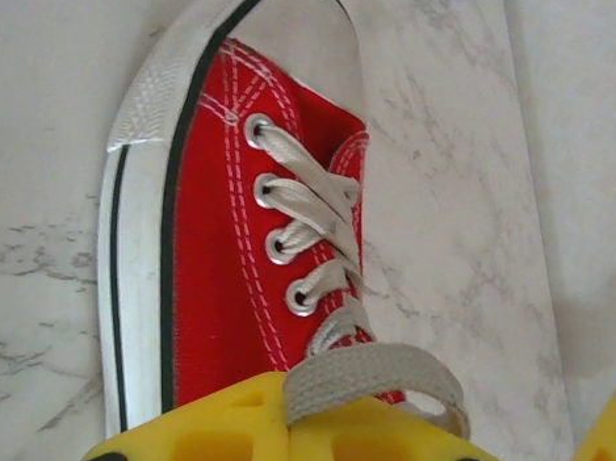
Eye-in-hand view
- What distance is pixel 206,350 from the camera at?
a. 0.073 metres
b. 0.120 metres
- b
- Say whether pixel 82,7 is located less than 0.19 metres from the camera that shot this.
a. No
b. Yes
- b
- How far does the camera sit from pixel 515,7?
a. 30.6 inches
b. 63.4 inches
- a
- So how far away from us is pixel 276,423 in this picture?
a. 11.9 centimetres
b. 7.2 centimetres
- b
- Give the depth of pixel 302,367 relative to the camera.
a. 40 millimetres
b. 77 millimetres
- b
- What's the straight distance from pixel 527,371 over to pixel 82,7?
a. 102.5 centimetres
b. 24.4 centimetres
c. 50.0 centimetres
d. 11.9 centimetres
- c
